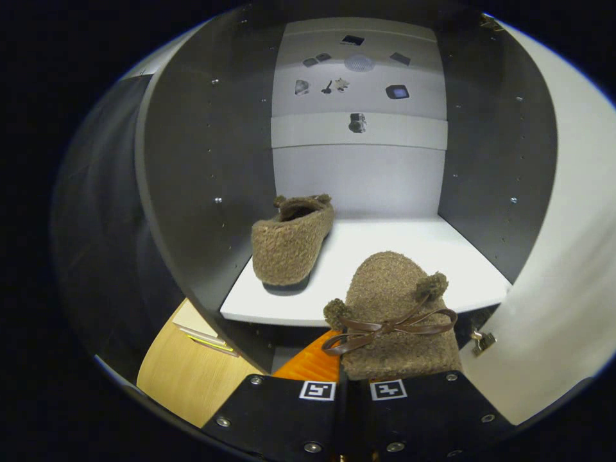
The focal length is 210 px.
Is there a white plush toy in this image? No.
Give me the range from the camera to the white shelf at x=422, y=256. Answer in meters. Roughly is fine. Don't guess: give none if it isn't shown. 0.25 metres.
Given the shoe cabinet at x=205, y=192 and the spot at x=380, y=192, return the one closer to the camera. Don't guess: give none if it isn't shown. The shoe cabinet at x=205, y=192.
